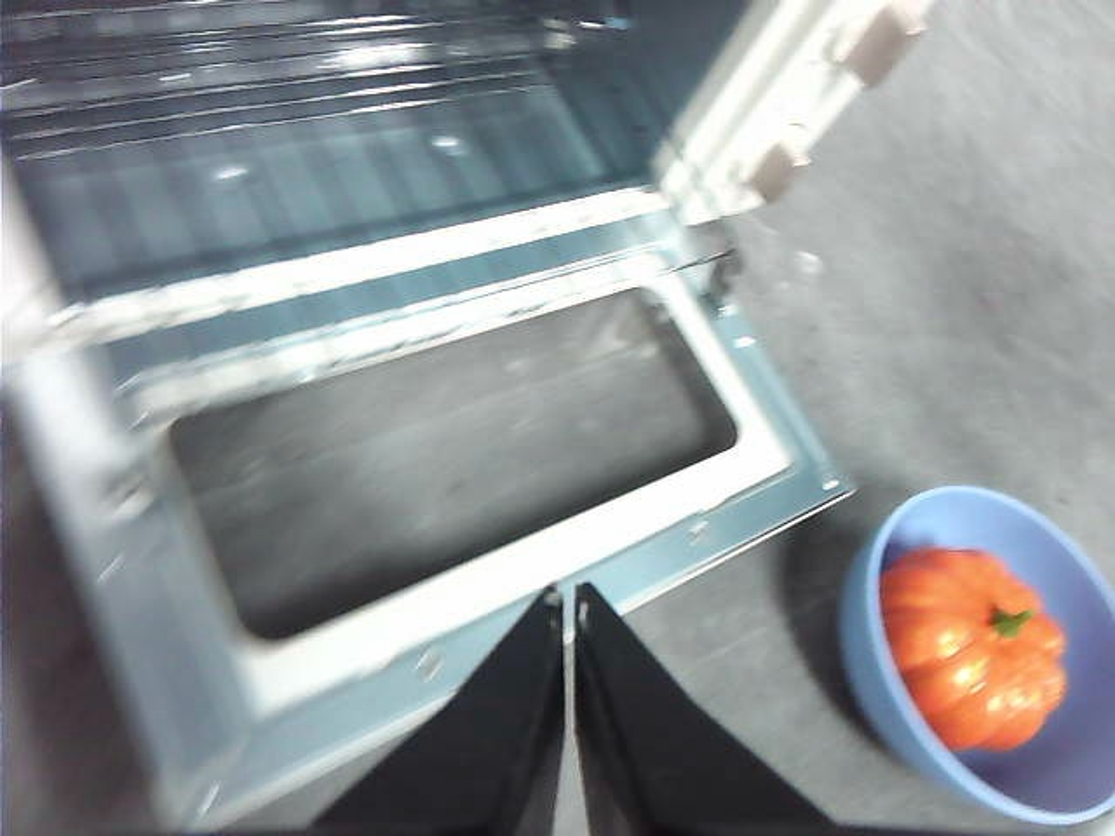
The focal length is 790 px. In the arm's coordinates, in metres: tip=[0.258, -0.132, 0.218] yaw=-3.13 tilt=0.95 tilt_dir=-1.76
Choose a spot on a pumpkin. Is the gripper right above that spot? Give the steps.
Pumpkin: at (973, 648)
Where the gripper would land: (424, 789)
Error right in the image ≈ 0.206 m
Error up in the image ≈ 0.052 m
Image right, in the arm's axes = (cos(yaw), sin(yaw)) = (cos(-3.13), sin(-3.13)) = (-1.000, -0.012)
Image up, in the arm's axes = (-sin(yaw), cos(yaw)) = (0.012, -1.000)
Move = error right × image right + error up × image up = 0.206 × (-1.000, -0.012) + 0.052 × (0.012, -1.000) = (-0.205, -0.054) m
Goal = tip + move = (0.258, -0.132) + (-0.205, -0.054) = (0.053, -0.186) m
Distance to move = √((-0.205)² + (-0.054)²) = 0.212 m
Lined up (within 0.02 m)? 0.212 ≥ 0.02, so no
